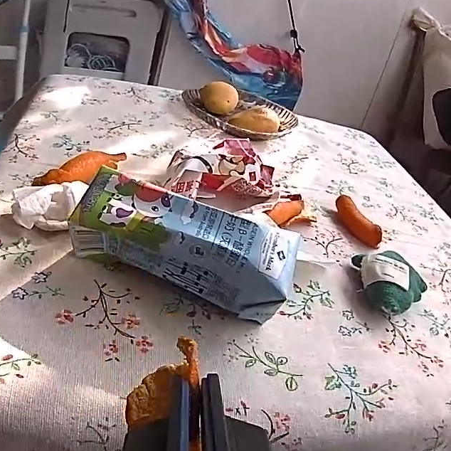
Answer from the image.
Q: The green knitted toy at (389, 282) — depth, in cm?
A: 28.3
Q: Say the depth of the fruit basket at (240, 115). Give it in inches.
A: 18.9
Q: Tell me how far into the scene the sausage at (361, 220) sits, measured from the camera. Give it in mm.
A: 367
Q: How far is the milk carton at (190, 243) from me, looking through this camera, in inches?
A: 8.8
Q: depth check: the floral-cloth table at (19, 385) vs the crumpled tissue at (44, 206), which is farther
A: crumpled tissue
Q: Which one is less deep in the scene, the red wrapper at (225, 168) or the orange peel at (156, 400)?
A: orange peel
